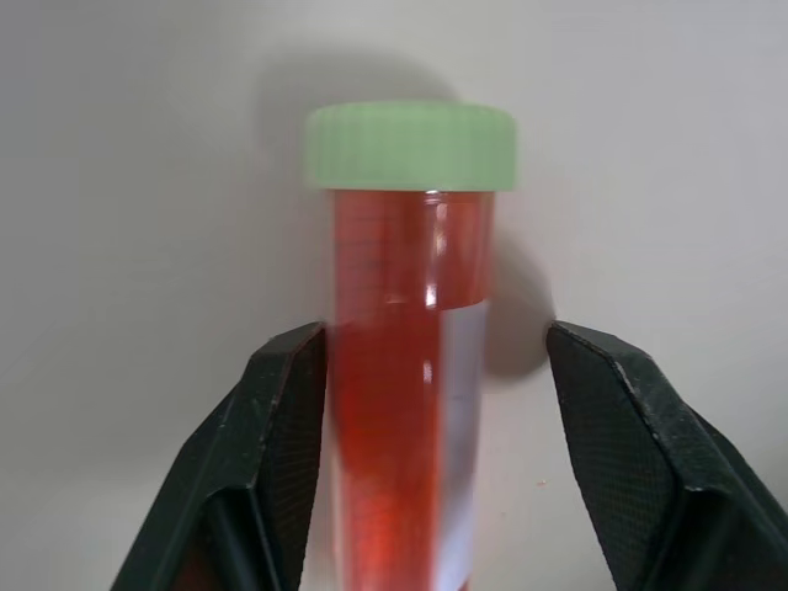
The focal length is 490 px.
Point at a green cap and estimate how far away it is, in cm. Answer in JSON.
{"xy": [395, 147], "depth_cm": 7.3}
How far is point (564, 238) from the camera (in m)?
0.095
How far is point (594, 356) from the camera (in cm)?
8.1
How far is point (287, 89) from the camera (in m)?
0.090
